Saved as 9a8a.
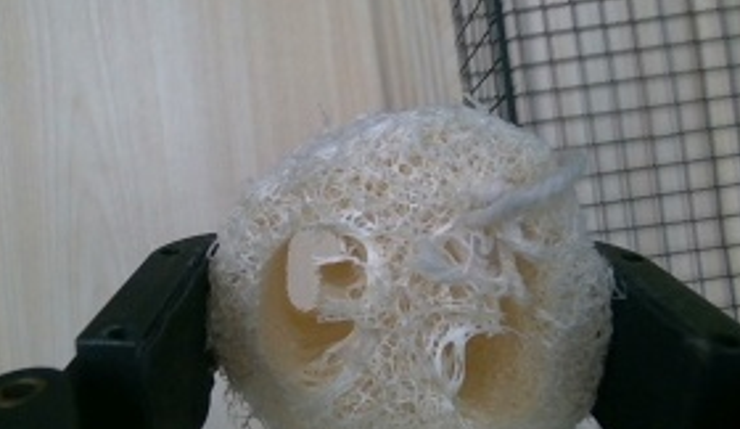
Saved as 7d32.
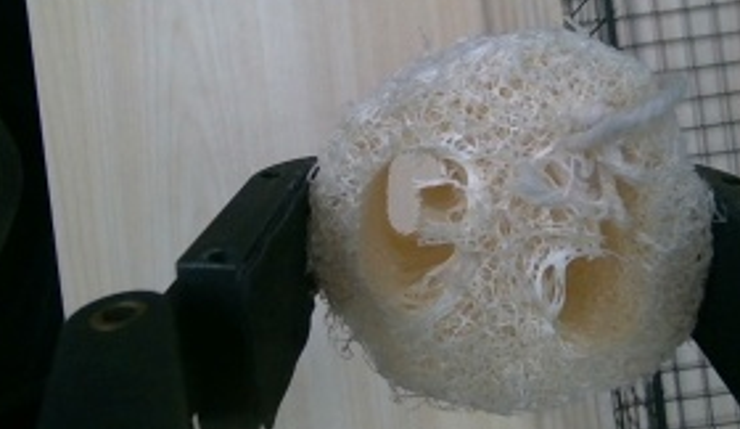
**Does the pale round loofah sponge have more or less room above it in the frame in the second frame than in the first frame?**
Less

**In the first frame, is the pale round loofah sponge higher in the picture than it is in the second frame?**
No

